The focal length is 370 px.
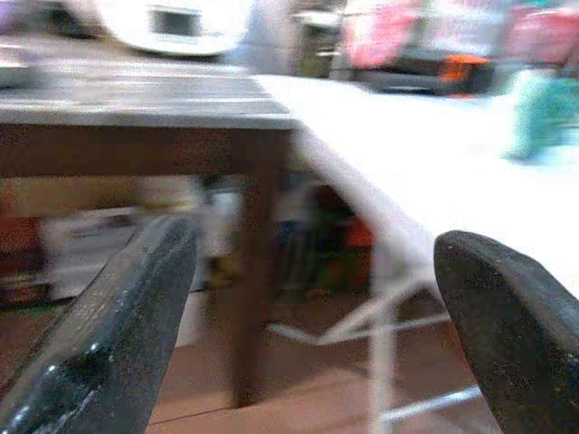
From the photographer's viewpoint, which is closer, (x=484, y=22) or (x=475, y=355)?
(x=475, y=355)

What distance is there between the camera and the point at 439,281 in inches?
3.94

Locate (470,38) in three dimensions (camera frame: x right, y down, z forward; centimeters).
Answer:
(43.7, -43.4, 89.3)

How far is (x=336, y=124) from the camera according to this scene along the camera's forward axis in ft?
1.55

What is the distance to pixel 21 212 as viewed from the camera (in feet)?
2.96

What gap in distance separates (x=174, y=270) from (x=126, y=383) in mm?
25

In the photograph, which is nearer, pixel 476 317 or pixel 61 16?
pixel 476 317

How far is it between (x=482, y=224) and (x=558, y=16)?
96.9cm

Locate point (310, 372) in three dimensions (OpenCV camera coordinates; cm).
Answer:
(4.8, 40.8, 95.6)

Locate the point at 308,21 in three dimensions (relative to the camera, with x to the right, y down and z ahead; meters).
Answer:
(0.039, -0.475, 0.894)

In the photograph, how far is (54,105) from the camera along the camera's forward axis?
1.326 ft

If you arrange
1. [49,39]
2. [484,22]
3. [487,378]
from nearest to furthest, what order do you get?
[487,378] < [49,39] < [484,22]

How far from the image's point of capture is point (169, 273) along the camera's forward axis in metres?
0.08

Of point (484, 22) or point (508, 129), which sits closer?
point (508, 129)

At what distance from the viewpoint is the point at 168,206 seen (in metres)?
1.02

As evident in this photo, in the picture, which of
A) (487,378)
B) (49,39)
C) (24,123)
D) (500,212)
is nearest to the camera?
(487,378)

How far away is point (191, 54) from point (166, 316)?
80.5 centimetres

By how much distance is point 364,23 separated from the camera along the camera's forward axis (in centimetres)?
74.4

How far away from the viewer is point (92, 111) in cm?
40.9

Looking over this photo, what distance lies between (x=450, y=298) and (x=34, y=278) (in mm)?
1201

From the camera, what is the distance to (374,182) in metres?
0.36

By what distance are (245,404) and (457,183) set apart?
75.3 cm

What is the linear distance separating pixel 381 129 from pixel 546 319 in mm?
442
